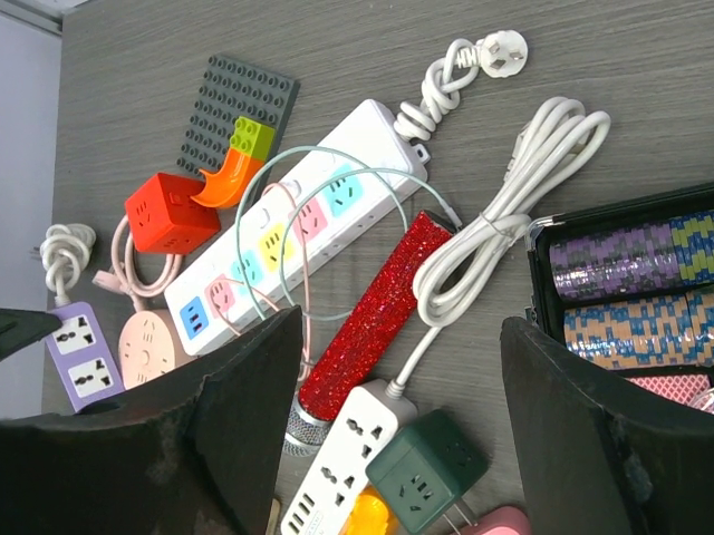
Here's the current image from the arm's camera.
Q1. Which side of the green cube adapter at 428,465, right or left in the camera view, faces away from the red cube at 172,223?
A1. Right

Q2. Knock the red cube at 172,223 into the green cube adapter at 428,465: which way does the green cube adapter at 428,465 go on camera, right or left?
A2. Right

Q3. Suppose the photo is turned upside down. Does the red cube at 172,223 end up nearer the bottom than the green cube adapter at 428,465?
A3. Yes

